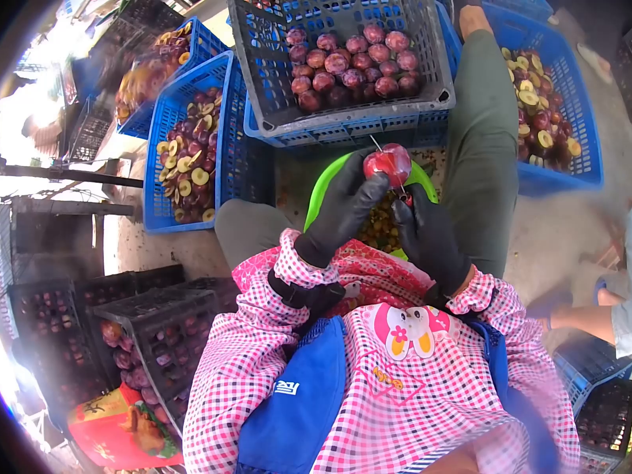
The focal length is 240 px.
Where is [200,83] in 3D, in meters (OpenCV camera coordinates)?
(-0.443, -0.563, 0.694)

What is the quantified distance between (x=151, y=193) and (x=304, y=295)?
0.688m

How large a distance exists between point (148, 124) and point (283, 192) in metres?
0.722

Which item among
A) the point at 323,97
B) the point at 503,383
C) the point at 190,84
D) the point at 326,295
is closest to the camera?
the point at 503,383

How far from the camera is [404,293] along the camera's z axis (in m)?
0.350

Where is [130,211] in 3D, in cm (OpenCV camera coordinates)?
(-105.0, -15.1, 106.0)

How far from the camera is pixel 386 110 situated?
347 millimetres

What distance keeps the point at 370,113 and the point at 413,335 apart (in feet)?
1.128

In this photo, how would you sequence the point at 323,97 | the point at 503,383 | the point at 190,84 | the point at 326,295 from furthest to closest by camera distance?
the point at 190,84
the point at 323,97
the point at 326,295
the point at 503,383

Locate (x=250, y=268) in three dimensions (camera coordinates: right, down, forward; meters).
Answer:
(-0.129, 0.061, 0.465)

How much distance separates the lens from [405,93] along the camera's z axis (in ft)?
1.444

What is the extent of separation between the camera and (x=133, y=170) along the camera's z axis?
1.128 m

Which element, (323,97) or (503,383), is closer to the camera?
(503,383)

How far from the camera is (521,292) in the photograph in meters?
0.583

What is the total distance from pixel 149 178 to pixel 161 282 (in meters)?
0.432

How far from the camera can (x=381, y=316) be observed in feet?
0.930

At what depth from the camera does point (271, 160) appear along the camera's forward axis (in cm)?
80.5

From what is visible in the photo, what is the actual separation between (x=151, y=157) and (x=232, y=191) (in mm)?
371

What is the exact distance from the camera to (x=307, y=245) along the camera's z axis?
0.305 m

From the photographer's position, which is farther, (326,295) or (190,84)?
(190,84)

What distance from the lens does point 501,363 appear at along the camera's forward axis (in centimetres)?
17.7

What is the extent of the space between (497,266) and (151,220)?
0.944 metres
